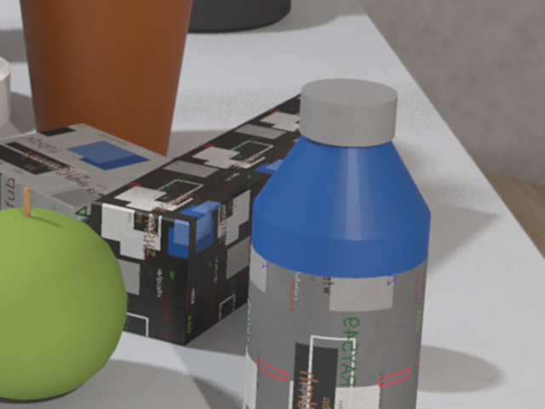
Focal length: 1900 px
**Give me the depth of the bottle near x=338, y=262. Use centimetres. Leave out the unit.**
57.7

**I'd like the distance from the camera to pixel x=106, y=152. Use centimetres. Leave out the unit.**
82.9

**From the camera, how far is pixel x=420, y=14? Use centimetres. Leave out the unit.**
369.3

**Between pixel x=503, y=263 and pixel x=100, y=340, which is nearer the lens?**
pixel x=100, y=340

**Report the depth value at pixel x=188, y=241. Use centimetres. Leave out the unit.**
69.4

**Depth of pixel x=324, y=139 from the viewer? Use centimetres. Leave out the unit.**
58.0

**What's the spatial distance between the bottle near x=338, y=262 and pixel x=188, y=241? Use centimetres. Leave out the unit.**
12.8

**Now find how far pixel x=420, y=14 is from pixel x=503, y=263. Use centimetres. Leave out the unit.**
291.9

